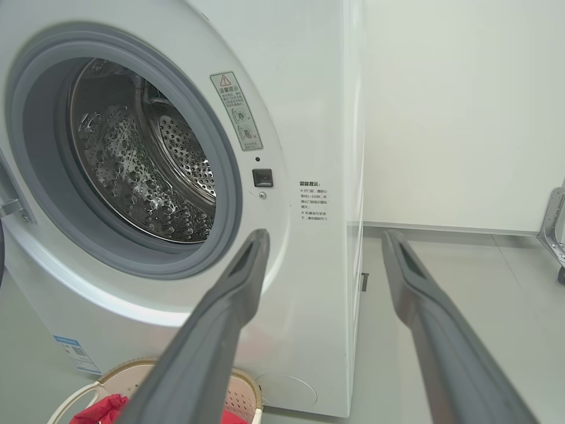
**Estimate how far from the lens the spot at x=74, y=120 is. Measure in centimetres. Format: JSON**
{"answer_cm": 43.7}

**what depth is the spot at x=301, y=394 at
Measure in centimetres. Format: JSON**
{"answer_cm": 45.2}

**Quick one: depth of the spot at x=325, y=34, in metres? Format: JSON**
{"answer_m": 0.214}

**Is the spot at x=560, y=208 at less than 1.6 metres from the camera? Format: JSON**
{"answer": true}

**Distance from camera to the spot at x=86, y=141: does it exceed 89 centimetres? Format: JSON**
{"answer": false}

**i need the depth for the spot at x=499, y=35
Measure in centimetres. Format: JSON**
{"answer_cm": 60.3}

